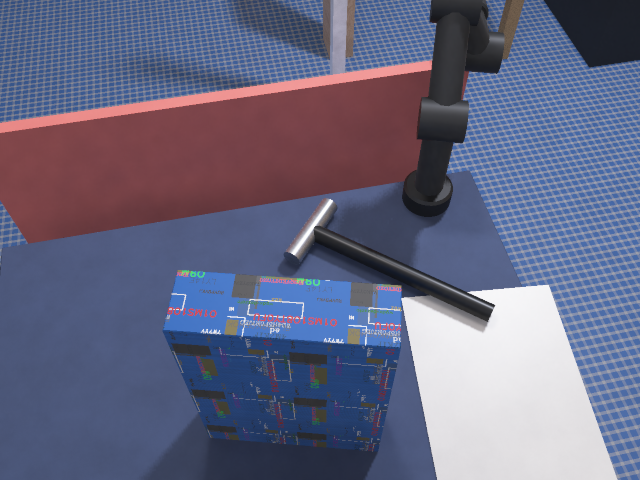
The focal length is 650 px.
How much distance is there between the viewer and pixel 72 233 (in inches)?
43.17

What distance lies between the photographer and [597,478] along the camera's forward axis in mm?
750

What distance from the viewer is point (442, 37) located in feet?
2.70

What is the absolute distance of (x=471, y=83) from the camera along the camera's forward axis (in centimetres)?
248.0

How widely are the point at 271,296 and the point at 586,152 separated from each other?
6.542ft

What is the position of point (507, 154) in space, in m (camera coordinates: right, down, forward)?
(0.655, -0.299, 2.269)

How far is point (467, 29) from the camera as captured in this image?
823 mm

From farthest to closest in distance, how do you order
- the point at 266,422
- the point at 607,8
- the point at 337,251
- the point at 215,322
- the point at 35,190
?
the point at 607,8
the point at 35,190
the point at 337,251
the point at 266,422
the point at 215,322

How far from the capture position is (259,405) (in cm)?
67.8

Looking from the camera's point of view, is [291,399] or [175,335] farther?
[291,399]

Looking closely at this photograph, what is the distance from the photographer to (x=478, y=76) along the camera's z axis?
8.211 feet

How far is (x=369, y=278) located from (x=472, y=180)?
24.5 cm

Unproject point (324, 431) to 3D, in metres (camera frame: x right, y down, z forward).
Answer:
(0.005, 0.214, 0.727)

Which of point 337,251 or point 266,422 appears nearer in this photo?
point 266,422

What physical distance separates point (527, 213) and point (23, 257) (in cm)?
162.4

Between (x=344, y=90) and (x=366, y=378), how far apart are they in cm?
50.5

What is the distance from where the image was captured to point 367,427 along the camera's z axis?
70.4 centimetres
